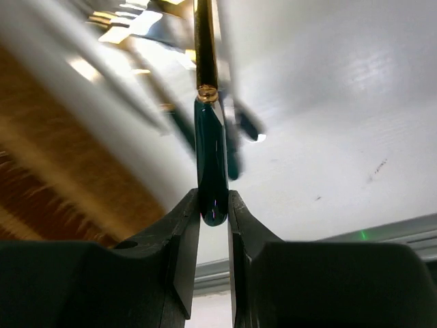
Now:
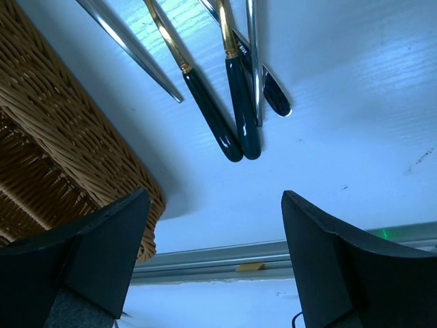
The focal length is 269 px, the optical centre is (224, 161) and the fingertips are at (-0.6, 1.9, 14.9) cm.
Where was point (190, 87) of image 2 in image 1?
[174, 122]
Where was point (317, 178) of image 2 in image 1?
[292, 191]
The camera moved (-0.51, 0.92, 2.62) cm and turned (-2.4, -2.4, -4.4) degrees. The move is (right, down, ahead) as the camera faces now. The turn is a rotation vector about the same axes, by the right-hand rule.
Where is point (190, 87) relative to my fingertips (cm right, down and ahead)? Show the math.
Same point in image 1: (174, 122)
Lens distortion: small
With the camera's turn undone = (174, 122) rotated by (2.4, 2.4, 4.4) degrees = (189, 107)
Shift in y = 107 − 87 = 20 px
Pixels from centre = 107 − 161 = -54 px
Depth = (focal length × move down − pixels from centre × move ahead) ÷ shift = (269 × 0.92 − (-54) × 2.62) ÷ 20 = (247.48 − (-141.48)) ÷ 20 = 388.96 ÷ 20 = 19.4 cm
Right of the camera = (x − centre x) × depth ÷ focal length = (190 − 224) × 19.4 ÷ 269 = -2.5 cm
Down from the camera = (y − centre y) × depth ÷ focal length = (87 − 161) × 19.4 ÷ 269 = -5.3 cm
Offset = (right, down, depth) − fingertips = (-2.5, -5.3, 19.4) − (-0.6, 1.9, 14.9) = (-1.9, -7.2, 4.5) cm
Would closing now pinch that exact spot? no
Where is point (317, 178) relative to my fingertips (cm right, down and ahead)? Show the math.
Same point in image 1: (292, 191)
Lens distortion: small
With the camera's turn undone = (292, 191) rotated by (2.4, 2.4, 4.4) degrees = (302, 186)
Shift in x = 302 − 317 = -15 px
Pixels from centre = 302 − 224 = 78 px
Depth = (focal length × move right − pixels from centre × move ahead) ÷ shift = (269 × (-0.51) − 78 × 2.62) ÷ (-15) = (-137.19 − 204.36) ÷ (-15) = -341.55 ÷ (-15) = 22.8 cm
Right of the camera = (x − centre x) × depth ÷ focal length = (317 − 224) × 22.8 ÷ 269 = 7.9 cm
Down from the camera = (y − centre y) × depth ÷ focal length = (178 − 161) × 22.8 ÷ 269 = 1.4 cm
Offset = (right, down, depth) − fingertips = (7.9, 1.4, 22.8) − (-0.6, 1.9, 14.9) = (8.5, -0.5, 7.9) cm
Would closing now pinch that exact spot? no
